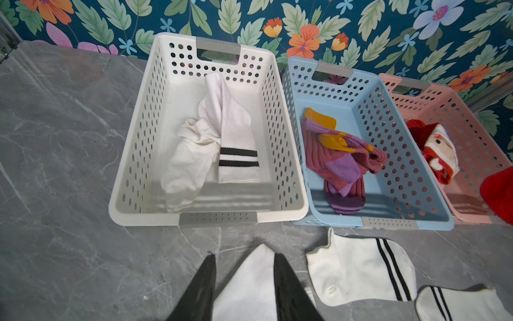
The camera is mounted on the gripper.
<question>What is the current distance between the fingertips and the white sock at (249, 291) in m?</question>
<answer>Measured at the fingertips, my distance to the white sock at (249, 291) is 0.161 meters.</answer>
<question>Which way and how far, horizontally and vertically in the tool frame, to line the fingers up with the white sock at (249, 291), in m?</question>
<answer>To line the gripper up with the white sock at (249, 291) in its own frame, it should move 0.002 meters to the right and 0.147 meters down.</answer>
